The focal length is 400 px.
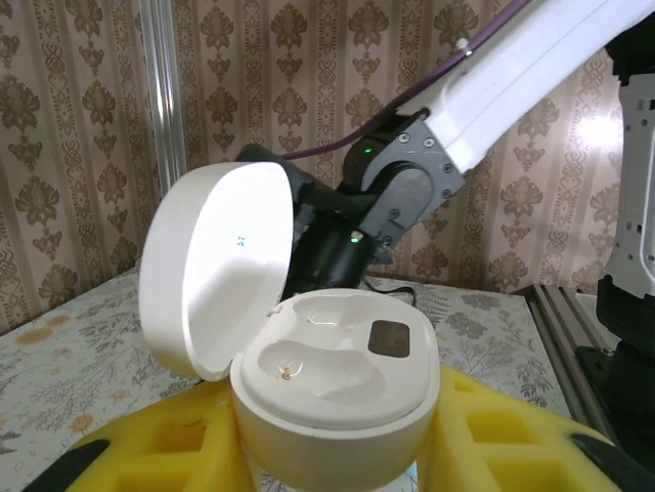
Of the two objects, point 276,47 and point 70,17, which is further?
point 276,47

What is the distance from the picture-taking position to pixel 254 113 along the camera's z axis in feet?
2.498

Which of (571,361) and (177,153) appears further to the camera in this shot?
(177,153)

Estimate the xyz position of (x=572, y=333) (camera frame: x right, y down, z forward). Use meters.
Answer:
(0.345, 0.124, 0.564)

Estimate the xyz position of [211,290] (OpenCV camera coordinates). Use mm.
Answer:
(-24, 9, 81)

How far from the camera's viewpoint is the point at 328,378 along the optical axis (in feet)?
0.235

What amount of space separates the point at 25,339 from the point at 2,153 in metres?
0.248

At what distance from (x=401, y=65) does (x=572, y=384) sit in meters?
0.534

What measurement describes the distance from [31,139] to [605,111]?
851 mm

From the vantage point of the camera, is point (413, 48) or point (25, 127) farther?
point (413, 48)

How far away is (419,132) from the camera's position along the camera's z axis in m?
0.255

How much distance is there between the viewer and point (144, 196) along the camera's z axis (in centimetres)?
79.0

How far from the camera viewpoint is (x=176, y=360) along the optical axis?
0.211 feet

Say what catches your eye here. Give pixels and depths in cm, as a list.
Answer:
- white clamshell case (328, 390): 6.9 cm

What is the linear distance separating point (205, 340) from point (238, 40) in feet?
2.539

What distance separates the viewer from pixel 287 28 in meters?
0.696

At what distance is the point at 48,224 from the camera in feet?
1.953

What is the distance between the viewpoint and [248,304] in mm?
95
